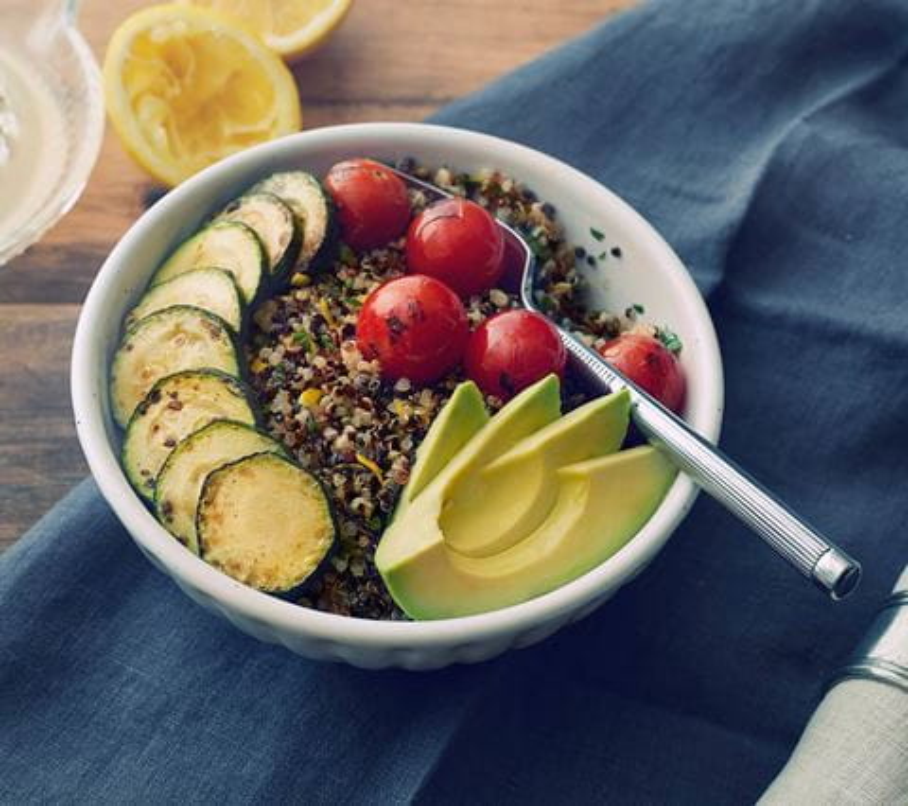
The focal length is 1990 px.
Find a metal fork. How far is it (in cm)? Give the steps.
Position in the image: (695, 449)
Opposite edges: (392, 169), (846, 593)
Size in the image = sqrt((846 - 392)**2 + (593 - 169)**2) = 621 px
Real size ~ 16.0 cm
Distance from the camera = focal length * real size / size in the image = 1990 * 16.0 / 621 = 51.3 cm
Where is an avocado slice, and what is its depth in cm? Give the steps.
Position in the image: (536, 557)
Opposite edges: (388, 587), (672, 477)
Size in the image = sqrt((672 - 388)**2 + (587 - 477)**2) = 305 px
Real size ~ 7.8 cm
Distance from the camera = focal length * real size / size in the image = 1990 * 7.8 / 305 = 50.9 cm
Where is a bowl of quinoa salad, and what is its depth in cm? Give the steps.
Position in the image: (384, 407)
Opposite edges: (129, 526), (657, 237)
Size in the image = sqrt((657 - 129)**2 + (526 - 237)**2) = 602 px
Real size ~ 16.7 cm
Distance from the camera = focal length * real size / size in the image = 1990 * 16.7 / 602 = 55.2 cm
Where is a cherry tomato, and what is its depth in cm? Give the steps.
Position in the image: (413, 328)
Opposite edges: (360, 313), (466, 343)
Size in the image = sqrt((466 - 360)**2 + (343 - 313)**2) = 110 px
Real size ~ 3.0 cm
Distance from the camera = focal length * real size / size in the image = 1990 * 3.0 / 110 = 54.3 cm
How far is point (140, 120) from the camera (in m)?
0.64
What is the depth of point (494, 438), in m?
0.52
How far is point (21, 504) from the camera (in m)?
0.59
